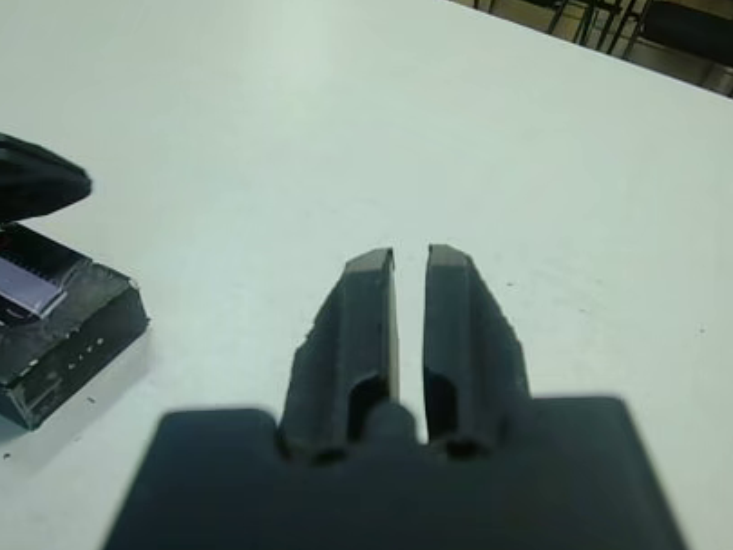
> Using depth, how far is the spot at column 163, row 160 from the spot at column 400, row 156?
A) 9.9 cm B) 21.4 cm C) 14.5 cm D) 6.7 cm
C
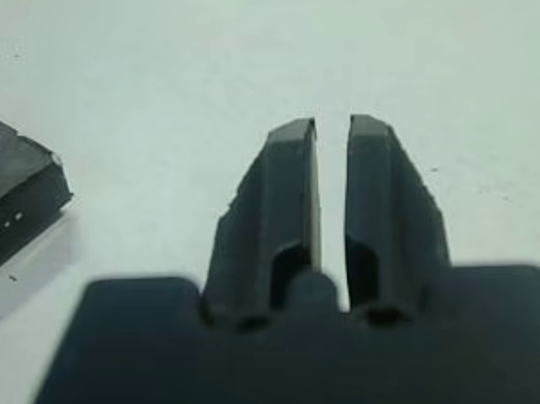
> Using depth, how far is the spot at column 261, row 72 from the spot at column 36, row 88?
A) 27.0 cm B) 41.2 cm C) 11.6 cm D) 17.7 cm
C
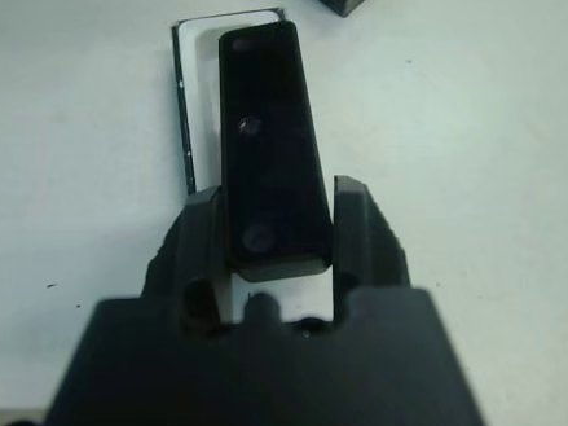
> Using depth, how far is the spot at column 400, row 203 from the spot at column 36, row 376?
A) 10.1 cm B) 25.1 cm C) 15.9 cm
C
